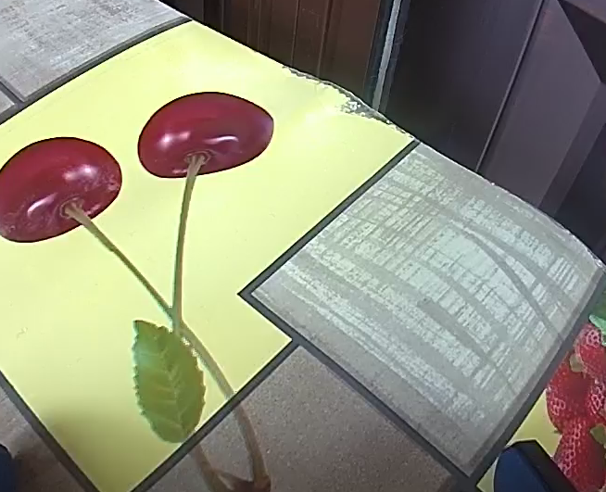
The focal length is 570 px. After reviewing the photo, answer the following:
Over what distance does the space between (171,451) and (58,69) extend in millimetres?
140

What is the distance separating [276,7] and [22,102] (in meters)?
0.216

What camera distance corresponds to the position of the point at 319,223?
0.144 metres

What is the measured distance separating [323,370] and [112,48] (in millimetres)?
139

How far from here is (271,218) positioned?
145 mm

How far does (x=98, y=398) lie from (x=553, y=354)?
0.343 ft

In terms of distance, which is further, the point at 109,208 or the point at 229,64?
the point at 229,64

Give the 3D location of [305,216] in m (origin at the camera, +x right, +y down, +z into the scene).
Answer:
(0.001, -0.008, 0.146)

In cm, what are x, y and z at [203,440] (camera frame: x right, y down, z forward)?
(-2.0, 3.9, 10.9)

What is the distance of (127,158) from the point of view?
15.6 cm

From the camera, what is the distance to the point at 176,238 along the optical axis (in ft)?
0.458

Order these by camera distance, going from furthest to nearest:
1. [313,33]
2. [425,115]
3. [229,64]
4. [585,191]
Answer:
1. [425,115]
2. [585,191]
3. [313,33]
4. [229,64]

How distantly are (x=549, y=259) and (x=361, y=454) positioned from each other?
2.89 inches

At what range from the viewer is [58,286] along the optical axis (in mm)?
129

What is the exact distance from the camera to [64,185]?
14.9 cm

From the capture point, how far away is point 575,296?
13.6cm

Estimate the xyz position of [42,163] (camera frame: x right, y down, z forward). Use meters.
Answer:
(-0.075, -0.025, 0.153)

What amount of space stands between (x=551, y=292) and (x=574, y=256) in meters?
0.015

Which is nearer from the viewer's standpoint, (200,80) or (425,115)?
(200,80)

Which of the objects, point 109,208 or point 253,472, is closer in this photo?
point 253,472

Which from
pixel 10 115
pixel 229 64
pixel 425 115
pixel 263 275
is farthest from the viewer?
pixel 425 115

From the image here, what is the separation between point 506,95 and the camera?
0.402 m

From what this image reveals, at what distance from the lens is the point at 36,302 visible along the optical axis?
12.5 centimetres
